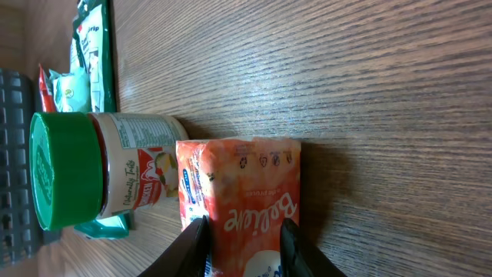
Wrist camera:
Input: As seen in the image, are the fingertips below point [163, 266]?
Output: No.
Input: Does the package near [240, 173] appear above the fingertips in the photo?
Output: Yes.
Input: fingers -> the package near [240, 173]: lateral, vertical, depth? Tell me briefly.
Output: Approximately 0.1 cm left, 2.3 cm up and 0.4 cm forward.
